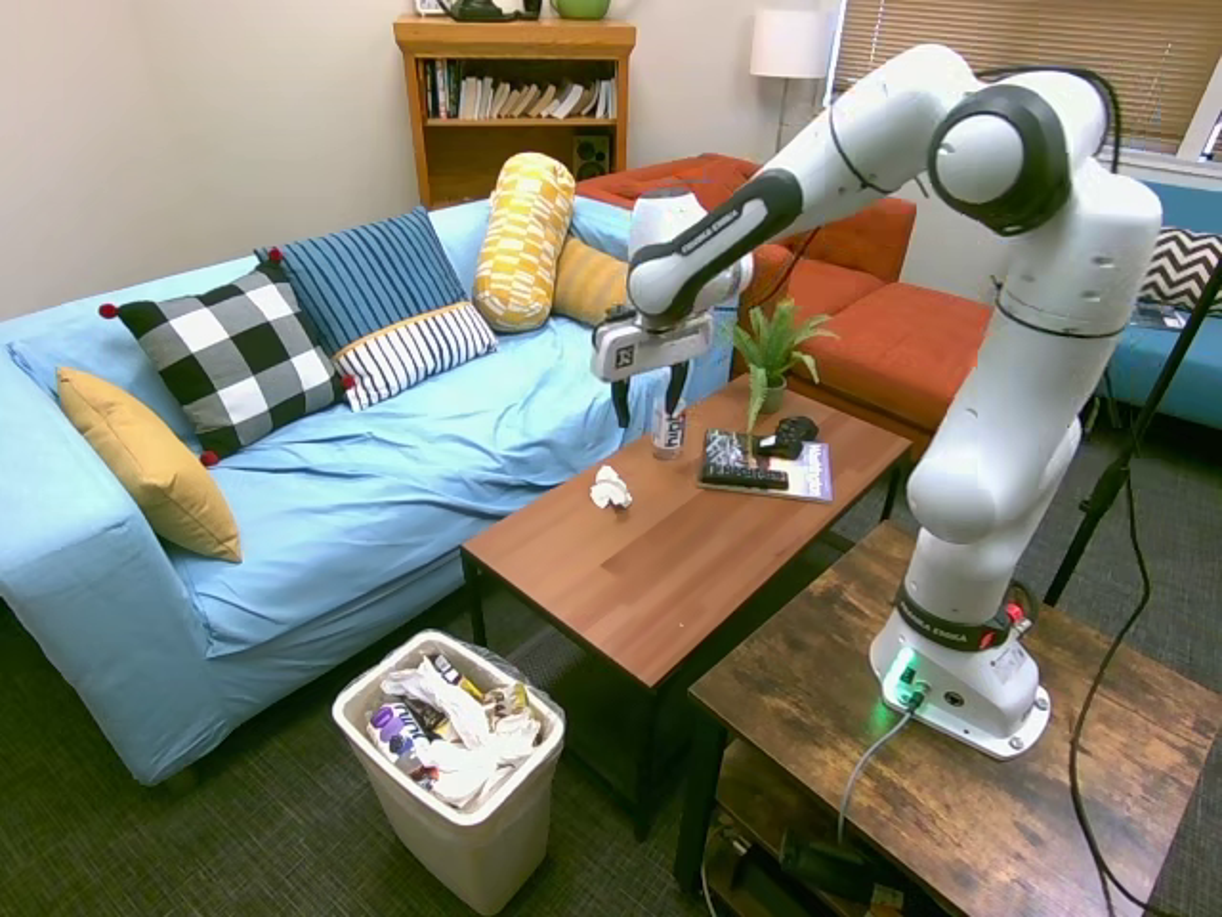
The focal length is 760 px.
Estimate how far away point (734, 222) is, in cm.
80.8
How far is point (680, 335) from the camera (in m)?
1.112
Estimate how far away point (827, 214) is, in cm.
78.7
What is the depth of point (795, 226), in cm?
79.4
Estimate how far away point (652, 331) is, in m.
1.066
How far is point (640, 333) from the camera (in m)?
1.062
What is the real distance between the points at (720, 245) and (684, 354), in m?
0.315
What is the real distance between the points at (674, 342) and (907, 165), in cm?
44.3
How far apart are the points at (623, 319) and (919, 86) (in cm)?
47.5
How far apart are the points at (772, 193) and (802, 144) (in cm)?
5.7
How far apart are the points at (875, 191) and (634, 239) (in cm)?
33.1
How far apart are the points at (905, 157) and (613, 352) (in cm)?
45.4
